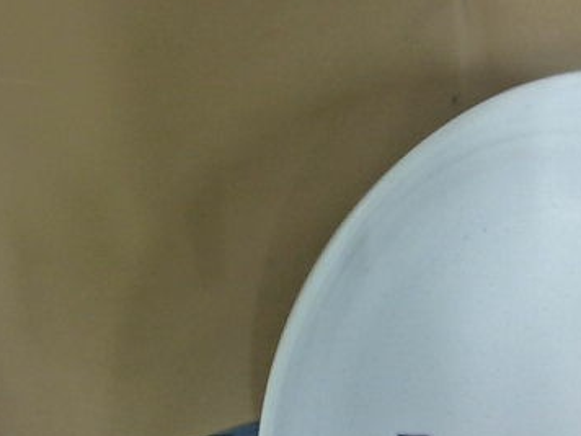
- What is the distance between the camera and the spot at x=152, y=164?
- 204 mm
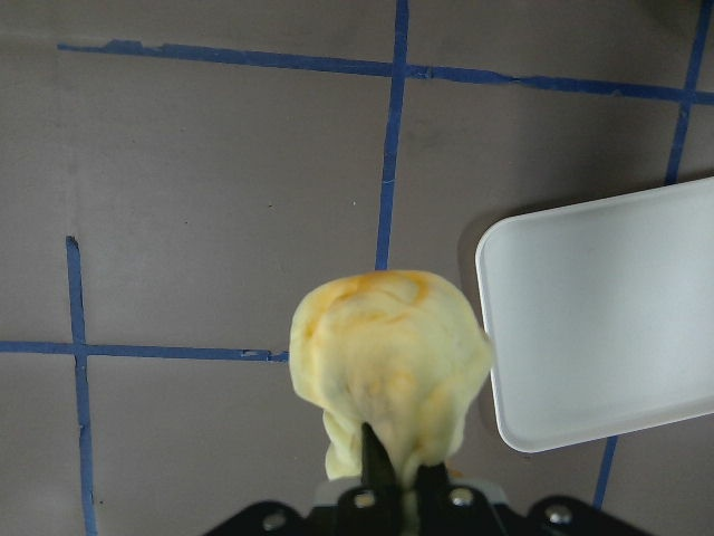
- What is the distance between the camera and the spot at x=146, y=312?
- 424 mm
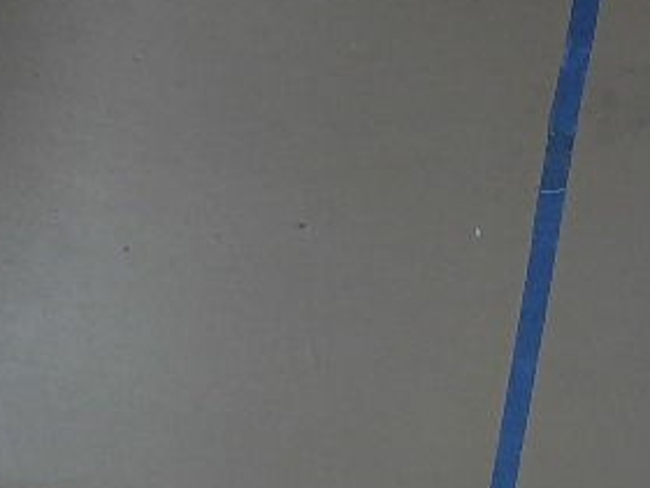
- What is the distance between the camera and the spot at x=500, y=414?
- 418 mm
